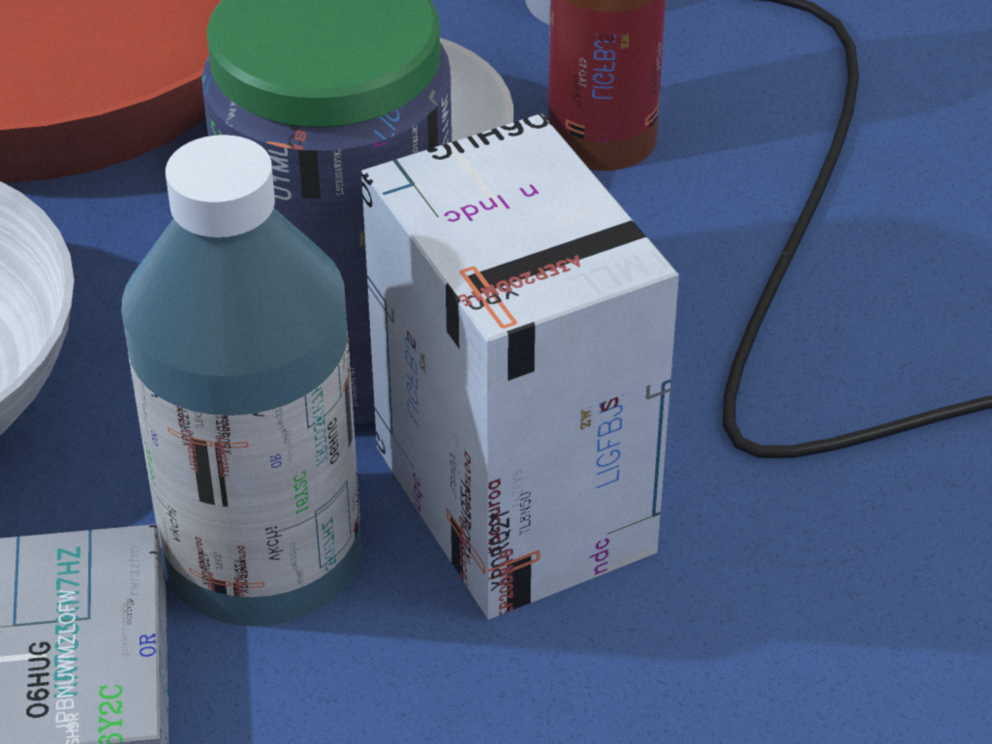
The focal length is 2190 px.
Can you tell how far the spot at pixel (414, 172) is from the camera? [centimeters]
67.9cm.
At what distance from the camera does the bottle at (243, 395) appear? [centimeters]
It's 63.9cm away.
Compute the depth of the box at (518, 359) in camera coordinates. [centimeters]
It's 63.7cm away.
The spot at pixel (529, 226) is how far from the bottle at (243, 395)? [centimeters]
It's about 10.1cm.
